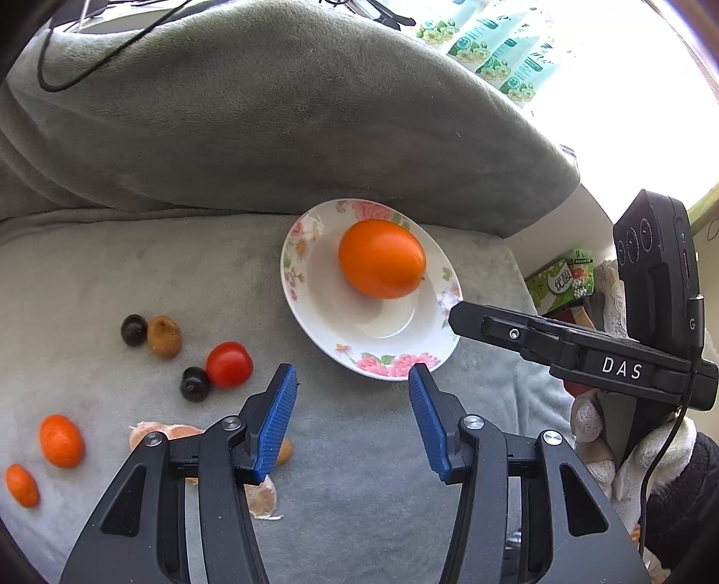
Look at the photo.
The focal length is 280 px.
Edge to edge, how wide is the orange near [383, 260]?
71 mm.
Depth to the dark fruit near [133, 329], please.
147 mm.
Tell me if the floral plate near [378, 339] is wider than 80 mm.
Yes.
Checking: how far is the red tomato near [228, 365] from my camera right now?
162 mm.
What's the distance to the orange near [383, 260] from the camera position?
205 mm.
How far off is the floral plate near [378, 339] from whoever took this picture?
234 mm.
